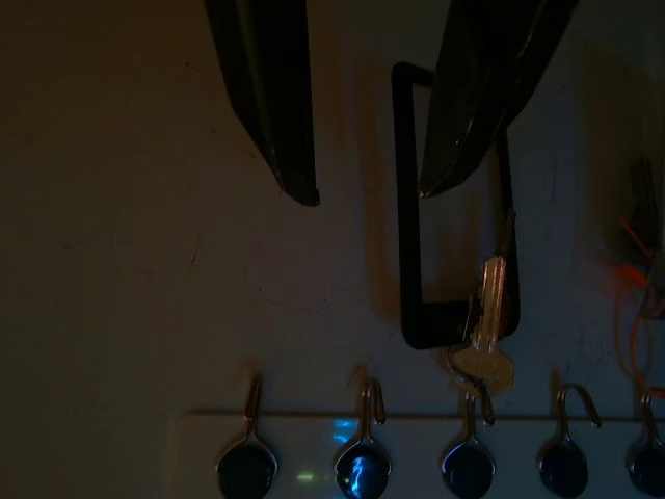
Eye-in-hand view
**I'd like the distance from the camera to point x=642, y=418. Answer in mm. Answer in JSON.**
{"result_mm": 183}

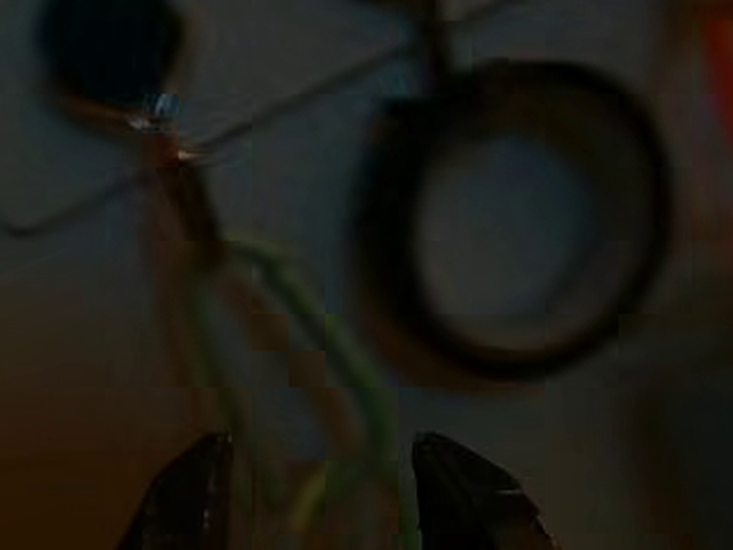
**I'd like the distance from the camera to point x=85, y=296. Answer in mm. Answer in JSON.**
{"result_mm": 118}

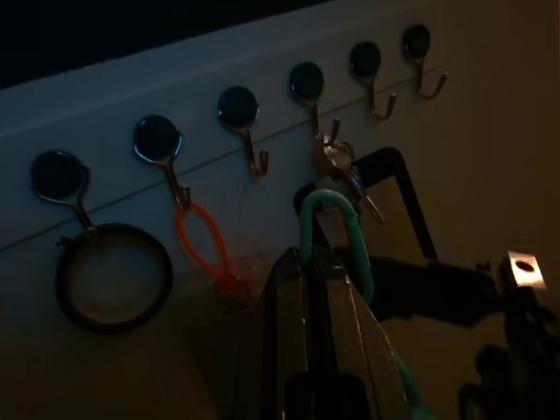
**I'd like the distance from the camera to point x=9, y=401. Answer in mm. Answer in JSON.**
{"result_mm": 136}

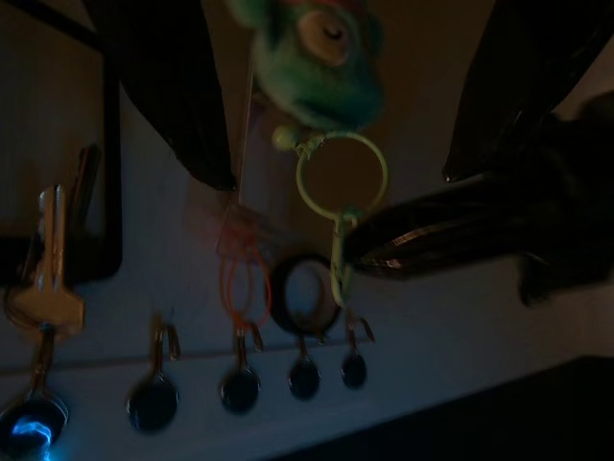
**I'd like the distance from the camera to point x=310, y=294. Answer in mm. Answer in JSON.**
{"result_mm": 205}

